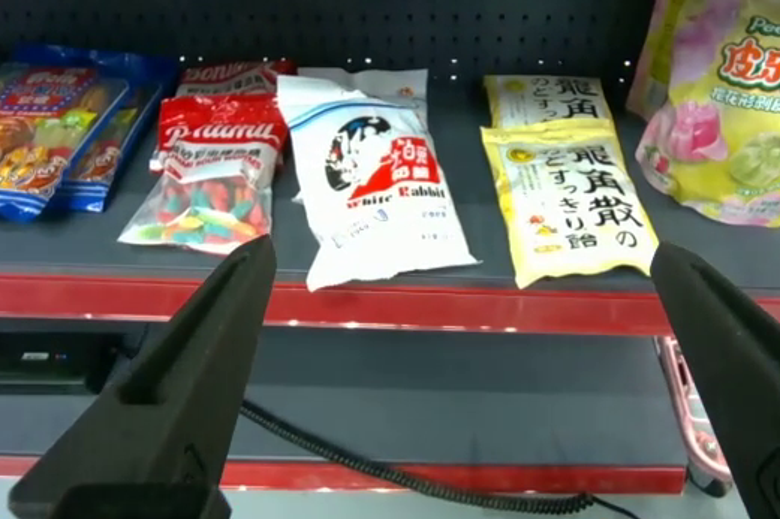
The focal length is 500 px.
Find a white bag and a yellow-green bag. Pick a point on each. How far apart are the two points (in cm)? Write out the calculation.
White bag: at (372, 174), depth ≈ 34.7 cm
Yellow-green bag: at (571, 187), depth ≈ 36.7 cm
Offset across the image ≈ 14.6 cm
Depth offset = 36.7 - 34.7 = 2.0 cm
Straight-line distance = √(offset across the image² + depth offset²) = √(14.6² + 2.0²) = 14.7 cm
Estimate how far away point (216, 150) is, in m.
0.376
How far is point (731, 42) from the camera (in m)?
0.320
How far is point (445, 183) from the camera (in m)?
0.359
